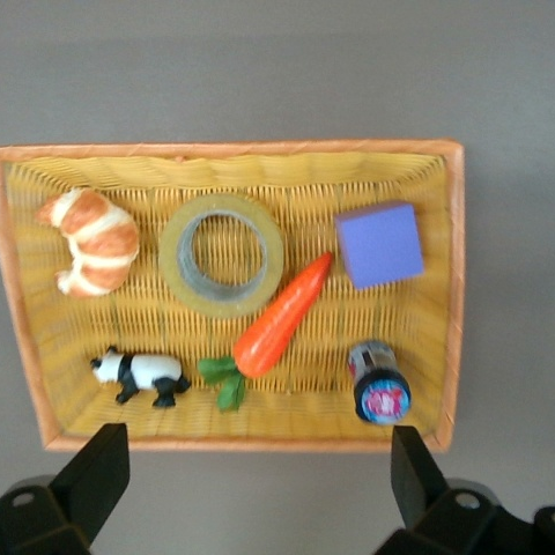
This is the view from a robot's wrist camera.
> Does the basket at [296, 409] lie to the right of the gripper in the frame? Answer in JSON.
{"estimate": true}
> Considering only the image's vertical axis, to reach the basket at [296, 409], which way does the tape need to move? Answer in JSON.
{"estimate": "down"}
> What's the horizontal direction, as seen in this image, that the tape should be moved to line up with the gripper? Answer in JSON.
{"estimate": "right"}
